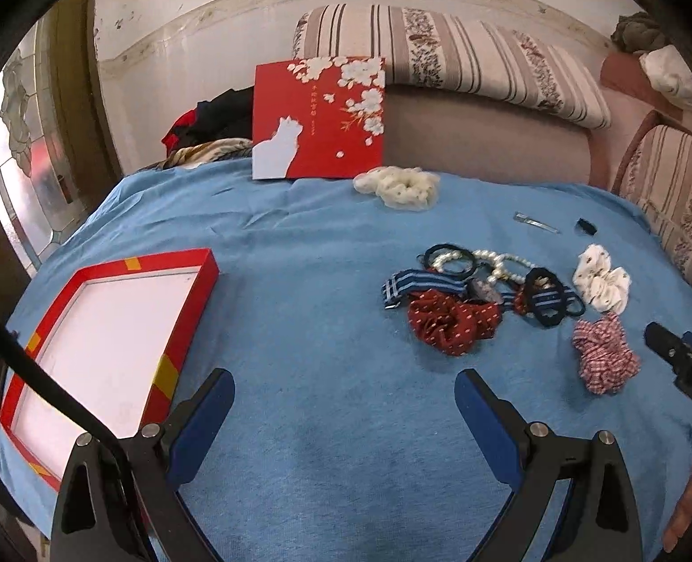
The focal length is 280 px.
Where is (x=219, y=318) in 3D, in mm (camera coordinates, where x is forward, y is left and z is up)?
(229, 114, -33)

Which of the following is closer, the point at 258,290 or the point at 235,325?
the point at 235,325

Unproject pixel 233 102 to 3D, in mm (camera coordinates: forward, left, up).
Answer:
(586, 304, 489)

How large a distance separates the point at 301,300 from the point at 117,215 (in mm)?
526

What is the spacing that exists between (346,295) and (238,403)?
130mm

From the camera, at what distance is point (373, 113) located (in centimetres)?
40.5

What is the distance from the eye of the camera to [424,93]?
1.463ft

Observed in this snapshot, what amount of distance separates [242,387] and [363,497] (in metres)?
0.113

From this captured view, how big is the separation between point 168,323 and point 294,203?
24.9 cm

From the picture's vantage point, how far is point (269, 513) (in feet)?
0.363

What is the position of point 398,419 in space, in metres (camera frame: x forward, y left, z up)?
(0.159, -0.034, -0.089)

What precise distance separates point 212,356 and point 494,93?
61.9 cm

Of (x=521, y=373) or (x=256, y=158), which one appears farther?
(x=256, y=158)

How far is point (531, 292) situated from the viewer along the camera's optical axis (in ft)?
0.713

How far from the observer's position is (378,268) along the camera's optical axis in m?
0.268

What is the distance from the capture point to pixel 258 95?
15.73 inches

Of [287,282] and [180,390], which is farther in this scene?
[287,282]

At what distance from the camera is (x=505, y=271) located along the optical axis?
0.808ft

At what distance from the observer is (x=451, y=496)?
0.115 meters

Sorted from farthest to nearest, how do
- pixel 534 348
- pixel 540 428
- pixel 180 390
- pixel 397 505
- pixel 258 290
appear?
pixel 258 290 → pixel 534 348 → pixel 180 390 → pixel 397 505 → pixel 540 428

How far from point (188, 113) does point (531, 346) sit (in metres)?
1.009

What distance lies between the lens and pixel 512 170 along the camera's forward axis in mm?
488

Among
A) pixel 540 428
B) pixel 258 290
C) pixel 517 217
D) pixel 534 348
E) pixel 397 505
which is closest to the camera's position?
pixel 540 428
